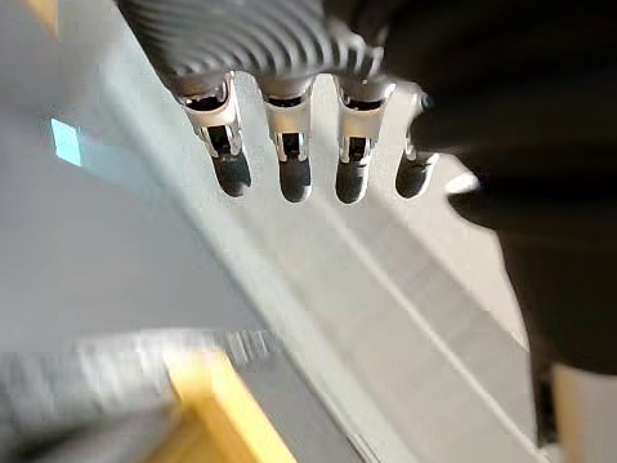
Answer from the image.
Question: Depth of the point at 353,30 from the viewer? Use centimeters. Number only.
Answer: 8.0

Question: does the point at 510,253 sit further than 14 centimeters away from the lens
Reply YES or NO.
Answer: NO

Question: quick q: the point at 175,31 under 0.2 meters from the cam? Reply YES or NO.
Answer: YES

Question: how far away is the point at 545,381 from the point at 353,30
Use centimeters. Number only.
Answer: 9.6

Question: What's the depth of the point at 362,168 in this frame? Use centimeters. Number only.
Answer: 18.6

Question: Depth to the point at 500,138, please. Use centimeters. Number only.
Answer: 6.2

